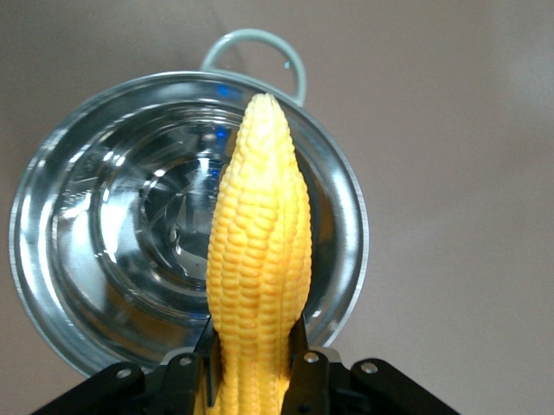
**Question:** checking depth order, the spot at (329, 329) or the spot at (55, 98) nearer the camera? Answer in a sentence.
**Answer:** The nearer one is the spot at (329, 329).

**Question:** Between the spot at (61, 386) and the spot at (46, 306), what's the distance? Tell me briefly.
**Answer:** Estimated: 24.6 cm.

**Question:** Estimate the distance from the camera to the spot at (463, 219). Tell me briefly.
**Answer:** 40.7 cm or so.

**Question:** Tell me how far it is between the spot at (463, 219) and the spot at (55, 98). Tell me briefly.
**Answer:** 46.5 cm

